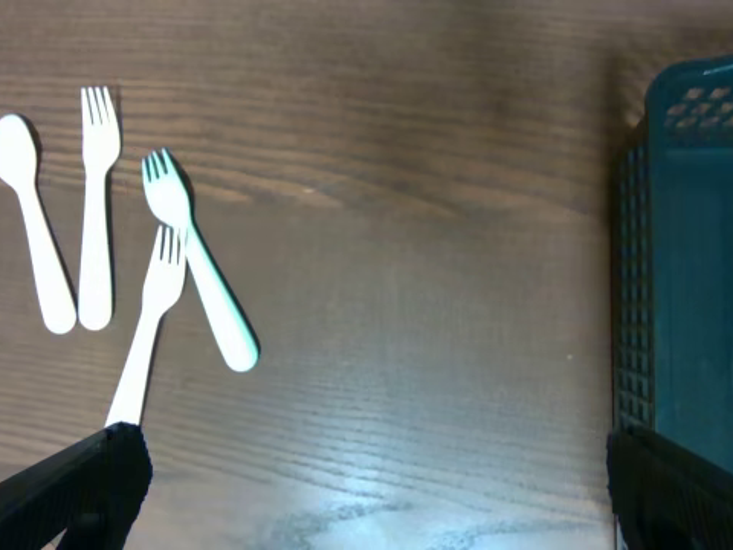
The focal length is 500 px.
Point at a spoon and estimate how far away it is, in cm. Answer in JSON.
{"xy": [12, 161], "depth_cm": 34.6}
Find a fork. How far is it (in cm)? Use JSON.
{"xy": [101, 130], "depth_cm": 34.3}
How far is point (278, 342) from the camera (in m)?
0.32
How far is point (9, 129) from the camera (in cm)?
34.8
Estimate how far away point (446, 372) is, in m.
0.31
